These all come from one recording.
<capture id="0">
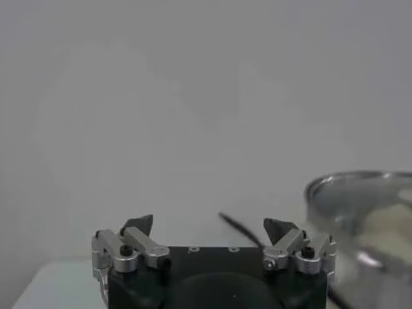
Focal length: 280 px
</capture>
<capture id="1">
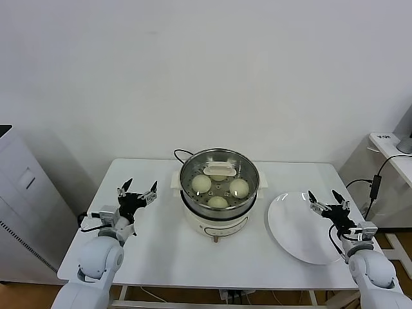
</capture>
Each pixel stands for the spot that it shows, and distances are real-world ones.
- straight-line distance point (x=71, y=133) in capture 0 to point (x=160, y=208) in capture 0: 21.8 centimeters
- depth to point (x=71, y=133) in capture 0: 48.4 centimeters
